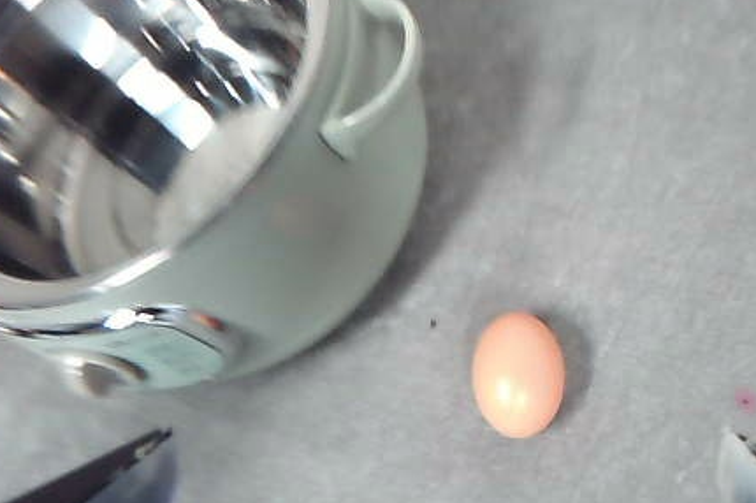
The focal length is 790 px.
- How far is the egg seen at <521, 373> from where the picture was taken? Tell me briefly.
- 35.2 centimeters, roughly.
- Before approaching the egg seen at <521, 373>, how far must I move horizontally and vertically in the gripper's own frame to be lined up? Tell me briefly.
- The gripper should go 2.4 centimeters right and 8.6 centimeters down.
